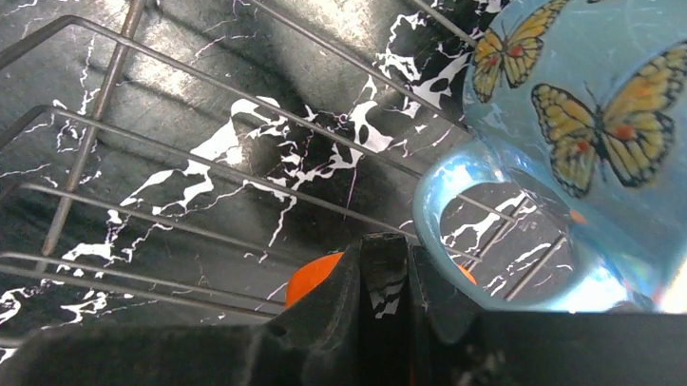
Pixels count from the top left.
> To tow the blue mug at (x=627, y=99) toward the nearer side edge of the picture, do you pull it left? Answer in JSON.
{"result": "no"}
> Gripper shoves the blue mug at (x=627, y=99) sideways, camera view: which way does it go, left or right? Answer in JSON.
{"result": "right"}
